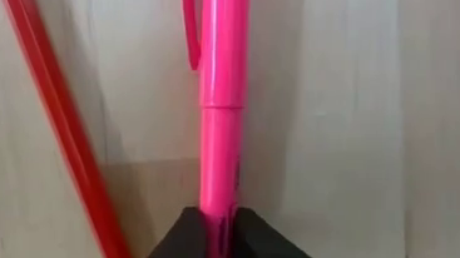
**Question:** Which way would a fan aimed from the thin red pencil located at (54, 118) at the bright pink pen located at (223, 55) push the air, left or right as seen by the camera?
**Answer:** right

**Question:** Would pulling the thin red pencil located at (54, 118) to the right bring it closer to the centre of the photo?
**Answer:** yes

